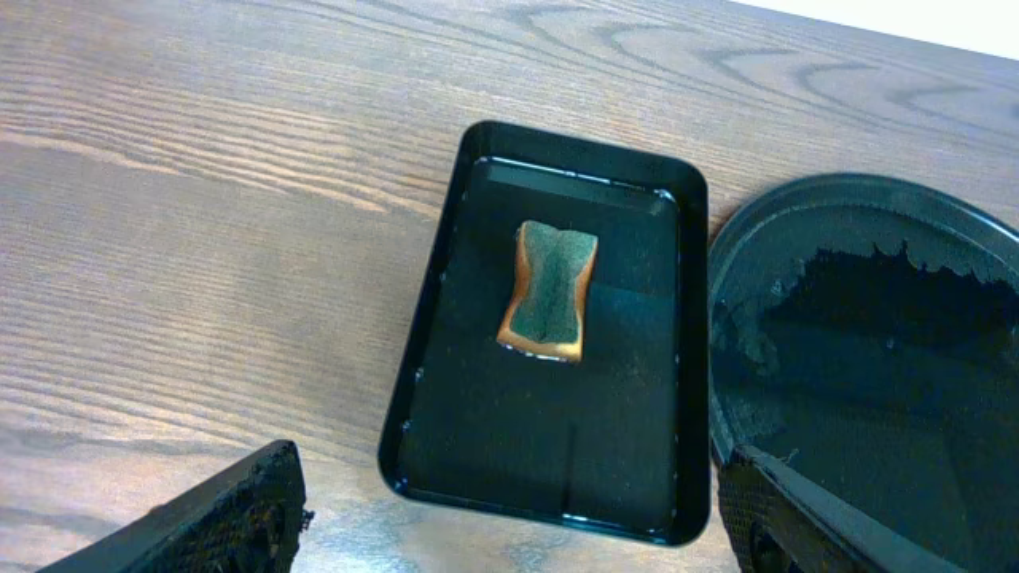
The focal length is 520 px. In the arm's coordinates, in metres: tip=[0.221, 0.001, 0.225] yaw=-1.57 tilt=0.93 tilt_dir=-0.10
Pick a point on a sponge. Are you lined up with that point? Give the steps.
Sponge: pixel (543, 320)
Going straight down, the gripper lands at: (460, 523)
Gap right in the image: about 0.046 m
Gap up in the image: about 0.118 m
Image right, in the arm's axes = (cos(yaw), sin(yaw)) = (cos(-1.57), sin(-1.57)) = (0.001, -1.000)
Image up, in the arm's axes = (-sin(yaw), cos(yaw)) = (1.000, 0.001)
Move = gap right * image right + gap up * image up = 0.046 * (0.001, -1.000) + 0.118 * (1.000, 0.001) = (0.118, -0.046) m
Goal = tip + move = (0.221, 0.001) + (0.118, -0.046) = (0.339, -0.045) m
Length of the move = sqrt(0.118^2 + (-0.046)^2) = 0.127 m
Lined up (within 0.02 m)? 0.127 >= 0.02, so no
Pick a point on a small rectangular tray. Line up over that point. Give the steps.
Small rectangular tray: pixel (558, 443)
Going straight down, the gripper lands at: (460, 523)
Gap right in the image: about 0.059 m
Gap up in the image: about 0.047 m
Image right, in the arm's axes = (cos(yaw), sin(yaw)) = (cos(-1.57), sin(-1.57)) = (0.001, -1.000)
Image up, in the arm's axes = (-sin(yaw), cos(yaw)) = (1.000, 0.001)
Move = gap right * image right + gap up * image up = 0.059 * (0.001, -1.000) + 0.047 * (1.000, 0.001) = (0.047, -0.059) m
Goal = tip + move = (0.221, 0.001) + (0.047, -0.059) = (0.268, -0.058) m
Length of the move = sqrt(0.047^2 + (-0.059)^2) = 0.075 m
Already lined up (within 0.02 m)? 0.075 >= 0.02, so no
